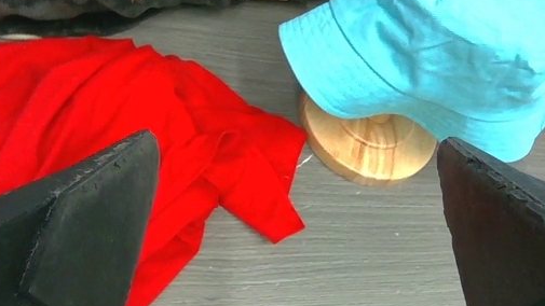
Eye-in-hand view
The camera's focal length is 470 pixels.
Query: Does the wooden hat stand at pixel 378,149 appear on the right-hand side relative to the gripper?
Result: Yes.
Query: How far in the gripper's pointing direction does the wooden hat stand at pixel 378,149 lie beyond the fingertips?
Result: About 171 millimeters.
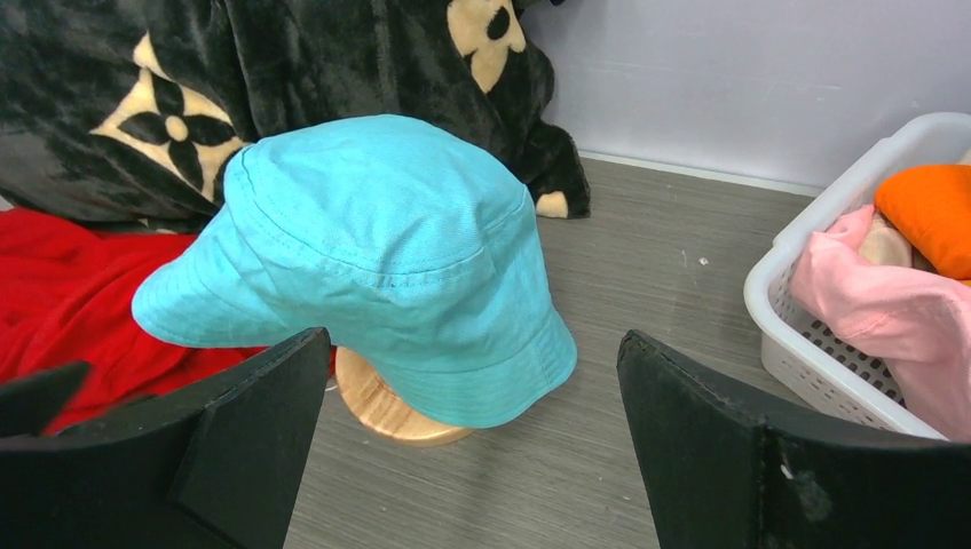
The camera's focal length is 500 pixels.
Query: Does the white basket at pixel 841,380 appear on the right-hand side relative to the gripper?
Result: Yes.
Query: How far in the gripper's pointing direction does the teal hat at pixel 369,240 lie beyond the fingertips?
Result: About 71 millimeters.
